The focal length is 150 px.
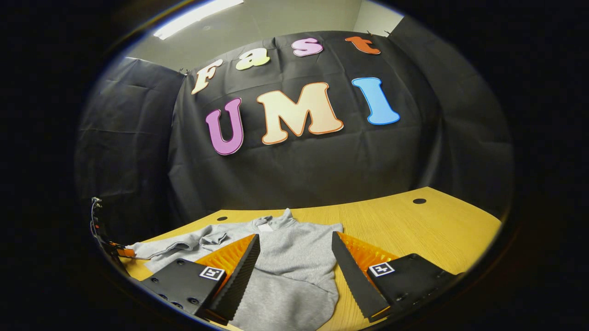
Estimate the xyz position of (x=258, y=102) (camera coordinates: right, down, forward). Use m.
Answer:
(-0.189, -0.397, 0.674)

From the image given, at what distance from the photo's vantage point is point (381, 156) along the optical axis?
58.2cm

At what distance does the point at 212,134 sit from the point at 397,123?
995 mm

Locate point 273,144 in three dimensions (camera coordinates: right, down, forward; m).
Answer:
(-0.101, -0.136, 0.675)

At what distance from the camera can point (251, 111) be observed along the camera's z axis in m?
0.68

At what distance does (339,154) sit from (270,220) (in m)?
0.42

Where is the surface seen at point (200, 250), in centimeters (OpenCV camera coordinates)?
(-27.5, 27.0, 30.0)

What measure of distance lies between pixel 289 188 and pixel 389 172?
1.584 feet

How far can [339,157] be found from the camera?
621 mm

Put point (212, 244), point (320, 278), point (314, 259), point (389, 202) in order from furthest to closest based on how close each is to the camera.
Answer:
point (389, 202), point (212, 244), point (314, 259), point (320, 278)

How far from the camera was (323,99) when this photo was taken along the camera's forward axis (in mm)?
616

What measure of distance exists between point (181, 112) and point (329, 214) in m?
1.18

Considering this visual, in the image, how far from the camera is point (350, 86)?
0.59 meters

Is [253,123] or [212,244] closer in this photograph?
[212,244]

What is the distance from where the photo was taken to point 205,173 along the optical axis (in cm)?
78.6

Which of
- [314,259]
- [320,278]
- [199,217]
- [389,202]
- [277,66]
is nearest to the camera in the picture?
[320,278]

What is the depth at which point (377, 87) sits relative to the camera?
0.56 meters

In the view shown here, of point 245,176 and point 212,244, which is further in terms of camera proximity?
point 245,176

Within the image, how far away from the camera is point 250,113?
27.01 inches

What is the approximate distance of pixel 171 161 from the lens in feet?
2.49

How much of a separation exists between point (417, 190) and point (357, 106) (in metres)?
0.54

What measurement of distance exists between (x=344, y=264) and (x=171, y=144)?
1.16 m

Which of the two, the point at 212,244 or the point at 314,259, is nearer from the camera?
the point at 314,259
